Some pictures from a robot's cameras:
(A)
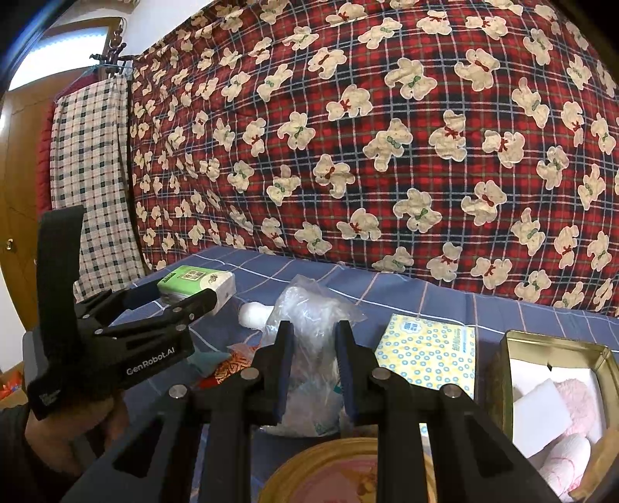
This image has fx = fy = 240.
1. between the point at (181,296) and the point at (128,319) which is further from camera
the point at (128,319)
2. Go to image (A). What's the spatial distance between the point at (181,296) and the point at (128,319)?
~9.3 inches
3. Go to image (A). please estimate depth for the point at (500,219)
~10.8 inches
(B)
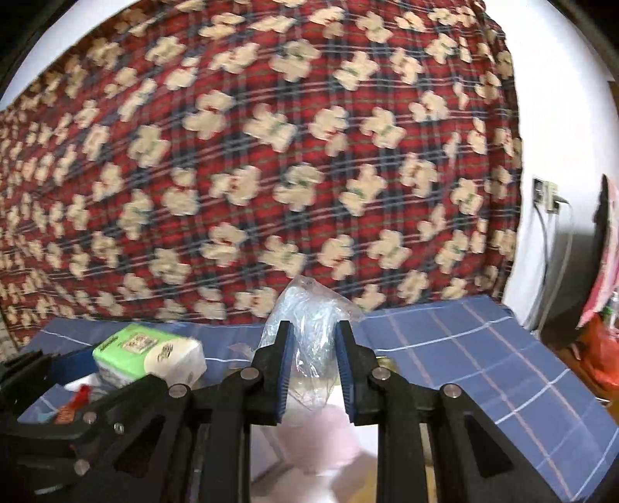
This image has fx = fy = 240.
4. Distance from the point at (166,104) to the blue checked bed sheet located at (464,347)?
~24.2 inches
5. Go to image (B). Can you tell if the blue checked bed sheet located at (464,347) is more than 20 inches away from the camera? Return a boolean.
false
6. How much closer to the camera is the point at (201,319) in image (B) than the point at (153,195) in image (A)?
11.2 inches
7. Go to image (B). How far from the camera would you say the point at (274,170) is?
~13.0 inches
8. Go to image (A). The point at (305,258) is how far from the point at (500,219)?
~15.0 inches
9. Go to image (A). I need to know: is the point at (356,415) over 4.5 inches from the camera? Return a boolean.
false
